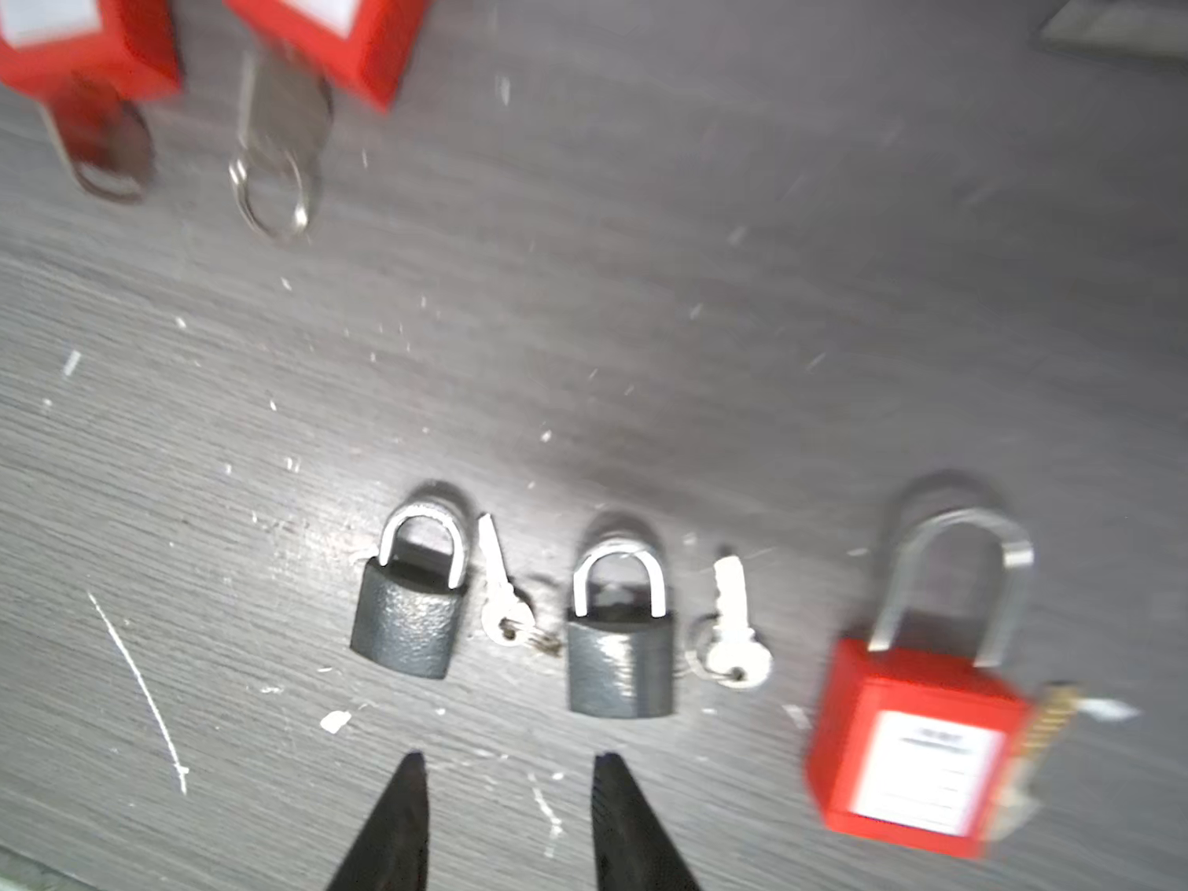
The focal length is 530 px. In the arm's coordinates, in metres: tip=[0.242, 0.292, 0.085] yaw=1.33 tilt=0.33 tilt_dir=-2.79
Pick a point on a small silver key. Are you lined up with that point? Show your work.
Small silver key: at (500, 588)
Where the gripper would land: (553, 602)
Gap right in the picture ≈ -0.016 m
Gap up in the picture ≈ 0.004 m
Picture right, in the arm's axes = (cos(yaw), sin(yaw)) = (cos(1.33), sin(1.33)) = (0.238, 0.971)
Picture up, in the arm's axes = (-sin(yaw), cos(yaw)) = (-0.971, 0.238)
Move = gap right × picture right + gap up × picture up = -0.016 × (0.238, 0.971) + 0.004 × (-0.971, 0.238) = (-0.008, -0.015) m
Goal = tip + move = (0.242, 0.292) + (-0.008, -0.015) = (0.234, 0.277) m
Distance to move = √((-0.008)² + (-0.015)²) = 0.017 m
Lined up (within 0.02 m)? 0.017 < 0.02, so yes
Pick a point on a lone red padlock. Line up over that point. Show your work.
Lone red padlock: at (921, 736)
Where the gripper would land: (553, 602)
Gap right in the picture ≈ 0.096 m
Gap up in the picture ≈ -0.020 m
Picture right, in the arm's axes = (cos(yaw), sin(yaw)) = (cos(1.33), sin(1.33)) = (0.238, 0.971)
Picture up, in the arm's axes = (-sin(yaw), cos(yaw)) = (-0.971, 0.238)
Move = gap right × picture right + gap up × picture up = 0.096 × (0.238, 0.971) + (-0.020) × (-0.971, 0.238) = (0.042, 0.088) m
Goal = tip + move = (0.242, 0.292) + (0.042, 0.088) = (0.284, 0.380) m
Distance to move = √(0.042² + 0.088²) = 0.098 m
Lined up to begin with (within 0.02 m)? 0.098 ≥ 0.02, so no
